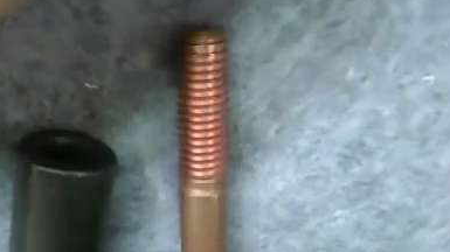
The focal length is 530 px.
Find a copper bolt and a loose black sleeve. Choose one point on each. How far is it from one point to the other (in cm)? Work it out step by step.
Copper bolt: pixel (201, 153), depth ~ 10.1 cm
Loose black sleeve: pixel (60, 223), depth ~ 9.7 cm
Gap in the image plane ~ 2.9 cm
Depth gap = 10.1 - 9.7 = 0.4 cm
Straight-line distance = sqrt(gap in the image plane**2 + depth gap**2) = sqrt(2.9**2 + 0.4**2) = 2.9 cm
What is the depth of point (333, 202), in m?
0.116
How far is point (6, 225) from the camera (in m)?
0.114
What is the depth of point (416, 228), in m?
0.120
